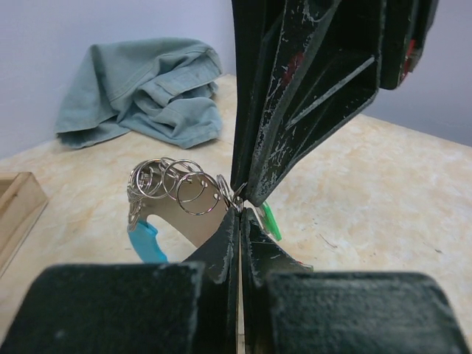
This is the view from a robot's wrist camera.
Fingers open to 0.1 m. Is the crumpled cloth at (147, 81) narrow enough for them? Answer yes or no. no
i need to know: does the dangling keys go farther from the camera or closer to the camera when it's moved to the crumpled cloth at (147, 81)? farther
In screen terms, is the dangling keys up or down from the crumpled cloth at (147, 81)? down
